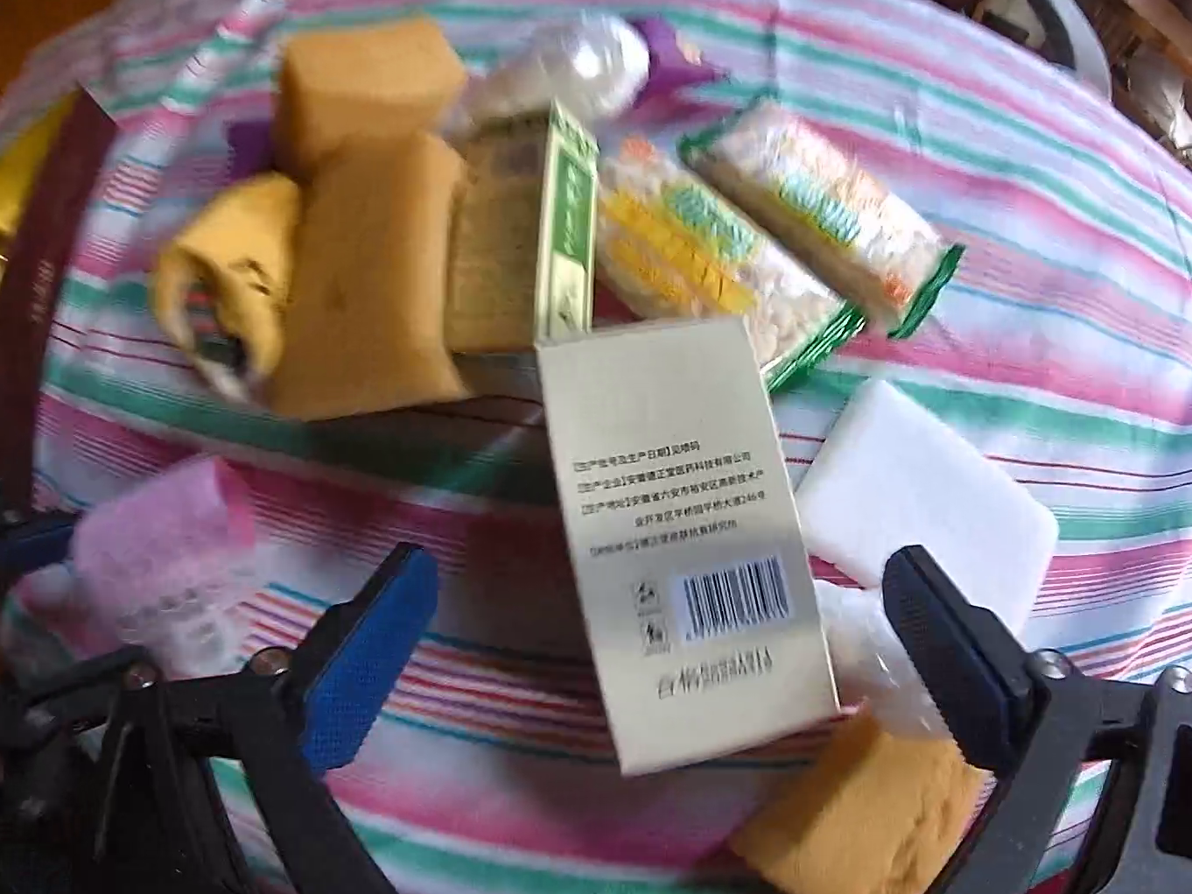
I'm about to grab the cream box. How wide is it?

Roughly 49 mm.

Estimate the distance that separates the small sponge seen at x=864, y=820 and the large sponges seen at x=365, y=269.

Roughly 192 mm.

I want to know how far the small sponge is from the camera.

Roughly 101 mm.

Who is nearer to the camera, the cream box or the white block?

The cream box.

